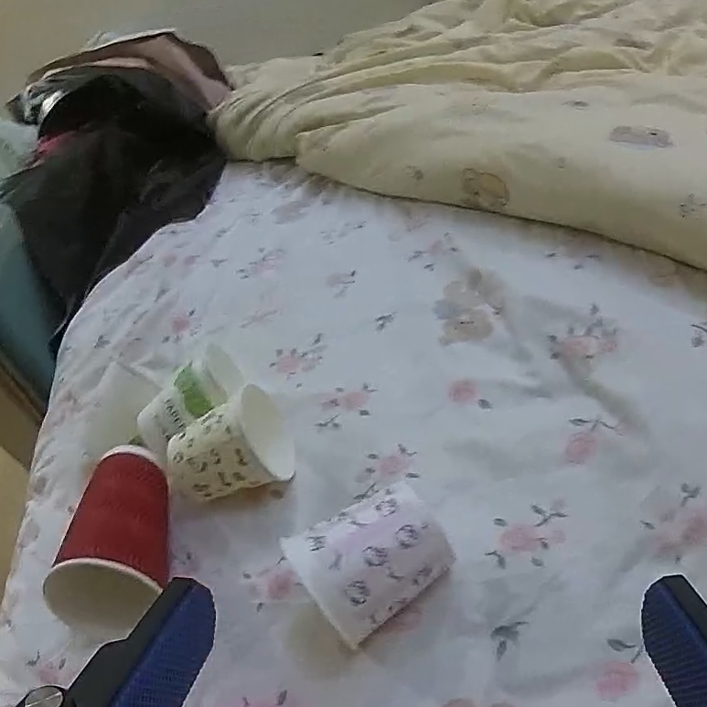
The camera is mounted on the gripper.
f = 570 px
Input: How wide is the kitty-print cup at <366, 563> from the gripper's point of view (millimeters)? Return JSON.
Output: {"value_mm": 71}
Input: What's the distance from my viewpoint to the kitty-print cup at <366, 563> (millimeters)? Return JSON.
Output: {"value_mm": 264}
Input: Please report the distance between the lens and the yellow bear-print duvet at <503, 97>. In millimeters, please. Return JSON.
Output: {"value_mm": 518}
